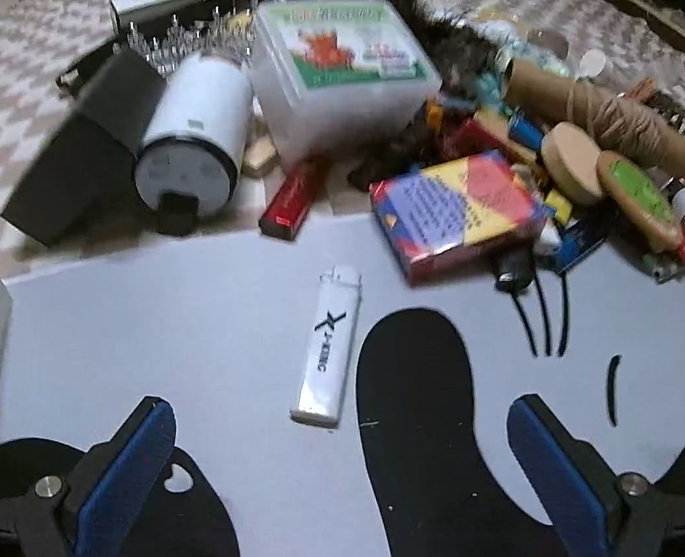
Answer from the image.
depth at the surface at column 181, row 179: 20 cm
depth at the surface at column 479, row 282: 22 cm
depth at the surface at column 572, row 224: 26 cm
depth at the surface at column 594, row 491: 6 cm
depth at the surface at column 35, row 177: 17 cm
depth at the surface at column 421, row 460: 16 cm
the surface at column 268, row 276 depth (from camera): 21 cm
